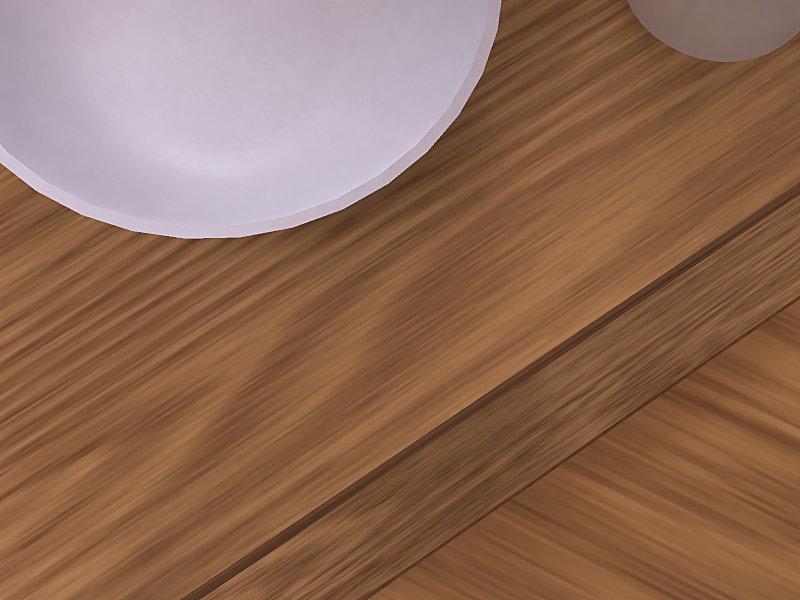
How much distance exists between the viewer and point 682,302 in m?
0.653

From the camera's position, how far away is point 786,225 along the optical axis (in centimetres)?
66.7

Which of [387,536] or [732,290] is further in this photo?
[732,290]

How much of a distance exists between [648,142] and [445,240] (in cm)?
6.1

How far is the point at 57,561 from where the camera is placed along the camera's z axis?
33.1 cm

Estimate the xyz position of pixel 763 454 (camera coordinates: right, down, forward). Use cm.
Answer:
(17.0, 7.2, 65.0)

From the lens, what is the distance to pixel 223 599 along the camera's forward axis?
60.5 centimetres

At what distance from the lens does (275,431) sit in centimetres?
34.2

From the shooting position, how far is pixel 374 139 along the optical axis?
1.148 ft

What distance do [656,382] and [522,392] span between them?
62 mm

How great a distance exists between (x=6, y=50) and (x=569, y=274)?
0.153 m

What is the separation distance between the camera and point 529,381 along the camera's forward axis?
63.9cm

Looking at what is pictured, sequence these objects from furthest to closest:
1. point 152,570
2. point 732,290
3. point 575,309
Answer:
point 732,290 → point 575,309 → point 152,570

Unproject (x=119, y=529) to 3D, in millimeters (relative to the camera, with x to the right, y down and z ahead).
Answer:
(-67, 55, 333)

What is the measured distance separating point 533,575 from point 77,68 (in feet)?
1.165

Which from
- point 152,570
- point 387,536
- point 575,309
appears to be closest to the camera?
point 152,570

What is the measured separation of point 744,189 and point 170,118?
15.2cm

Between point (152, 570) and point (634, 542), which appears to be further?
point (634, 542)

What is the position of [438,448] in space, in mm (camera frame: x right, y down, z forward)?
(17, 67, 628)

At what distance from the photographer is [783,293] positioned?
0.656 metres

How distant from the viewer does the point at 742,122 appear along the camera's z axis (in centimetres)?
37.2

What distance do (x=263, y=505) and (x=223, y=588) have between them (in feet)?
0.932
